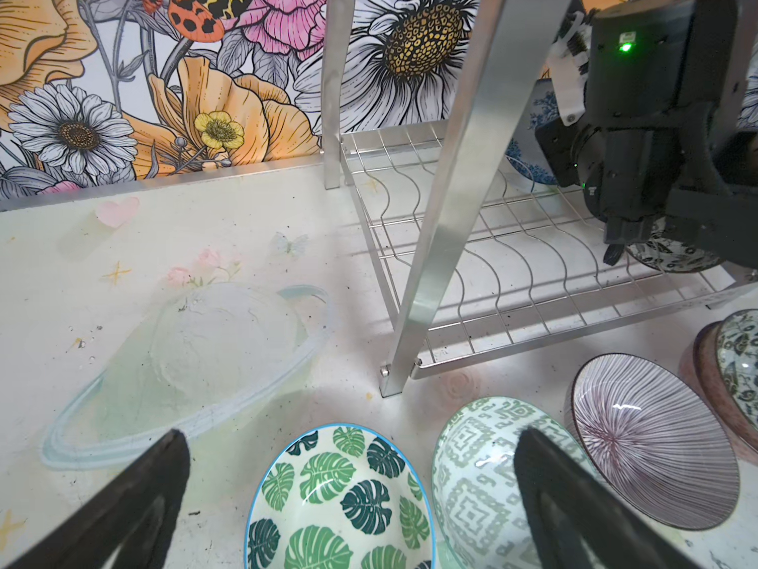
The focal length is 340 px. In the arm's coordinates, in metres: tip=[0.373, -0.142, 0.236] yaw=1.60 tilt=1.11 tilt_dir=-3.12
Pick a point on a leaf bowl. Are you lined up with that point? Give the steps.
Leaf bowl: pixel (341, 507)
Going straight down, the gripper lands at: (346, 506)
Gap right in the picture: about -0.004 m
Gap up in the picture: about -0.001 m
Picture right, in the arm's axes = (cos(yaw), sin(yaw)) = (cos(1.60), sin(1.60)) = (-0.029, 1.000)
Picture up, in the arm's axes = (-sin(yaw), cos(yaw)) = (-1.000, -0.029)
Move = gap right * picture right + gap up * picture up = -0.004 * (-0.029, 1.000) + (-0.001) * (-1.000, -0.029) = (0.001, -0.004) m
Goal = tip + move = (0.373, -0.142) + (0.001, -0.004) = (0.374, -0.146) m
Distance to move = sqrt(0.001^2 + (-0.004)^2) = 0.004 m
Lined up (within 0.02 m)? 0.004 < 0.02, so yes
